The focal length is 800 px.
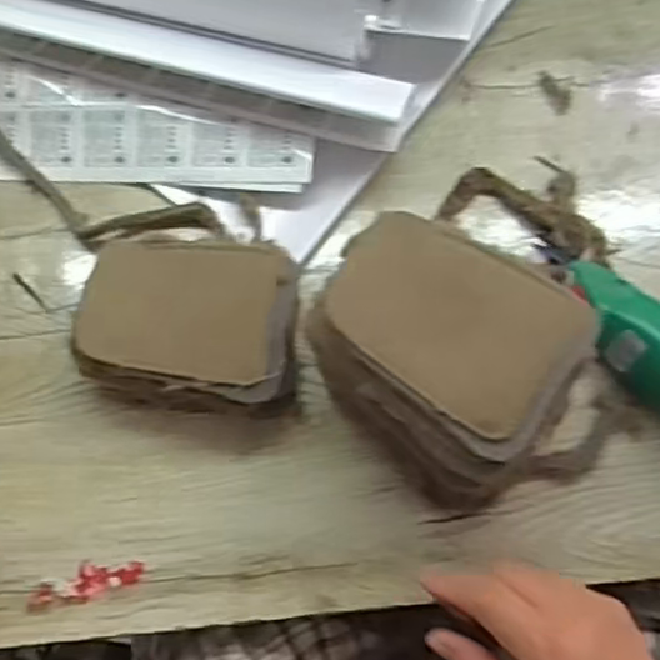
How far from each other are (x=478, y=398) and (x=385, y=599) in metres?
0.143

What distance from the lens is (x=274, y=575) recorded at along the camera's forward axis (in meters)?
0.464

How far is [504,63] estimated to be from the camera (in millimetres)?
609

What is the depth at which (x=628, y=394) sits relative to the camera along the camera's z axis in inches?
19.54

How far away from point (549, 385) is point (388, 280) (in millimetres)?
96

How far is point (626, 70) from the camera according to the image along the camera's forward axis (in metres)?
0.607

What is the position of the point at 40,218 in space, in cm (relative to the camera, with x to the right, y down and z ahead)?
(-20.3, -7.8, 55.4)

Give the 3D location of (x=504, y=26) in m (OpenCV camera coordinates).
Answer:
(0.133, -0.232, 0.622)

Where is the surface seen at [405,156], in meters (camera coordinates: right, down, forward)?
(0.053, -0.123, 0.575)

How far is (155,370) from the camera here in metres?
0.467

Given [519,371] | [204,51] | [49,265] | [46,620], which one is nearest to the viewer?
[519,371]

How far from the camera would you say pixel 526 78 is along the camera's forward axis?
1.984ft

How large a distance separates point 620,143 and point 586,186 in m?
0.053

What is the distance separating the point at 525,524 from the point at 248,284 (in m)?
0.219

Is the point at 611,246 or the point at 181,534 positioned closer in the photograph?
the point at 181,534

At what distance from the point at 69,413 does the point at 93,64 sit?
0.267 meters

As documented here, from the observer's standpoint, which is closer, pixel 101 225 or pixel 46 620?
pixel 46 620

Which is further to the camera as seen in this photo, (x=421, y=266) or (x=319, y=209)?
(x=319, y=209)

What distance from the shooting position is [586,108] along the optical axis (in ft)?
1.956

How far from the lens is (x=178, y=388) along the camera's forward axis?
46.7cm

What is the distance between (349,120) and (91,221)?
7.53 inches

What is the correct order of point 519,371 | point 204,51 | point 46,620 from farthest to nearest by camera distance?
point 204,51 → point 46,620 → point 519,371

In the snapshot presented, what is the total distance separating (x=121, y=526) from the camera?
1.567 feet
